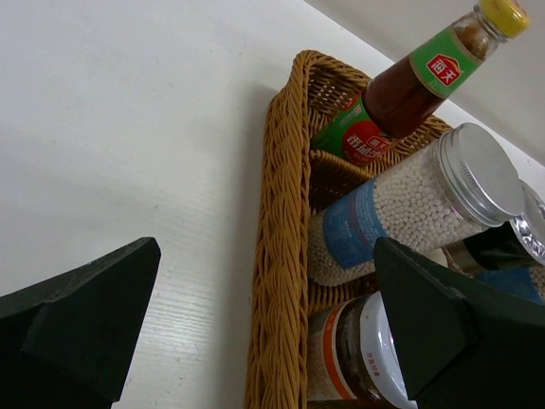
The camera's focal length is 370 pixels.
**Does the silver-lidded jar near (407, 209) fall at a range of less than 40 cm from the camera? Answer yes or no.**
yes

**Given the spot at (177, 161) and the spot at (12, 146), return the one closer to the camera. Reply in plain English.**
The spot at (12, 146) is nearer the lens.

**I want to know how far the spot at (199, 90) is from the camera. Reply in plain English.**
32.3 cm or so.

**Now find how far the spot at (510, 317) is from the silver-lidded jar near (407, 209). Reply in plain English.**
Around 14.6 cm, point to point.

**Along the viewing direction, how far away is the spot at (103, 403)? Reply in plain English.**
10.5 cm.

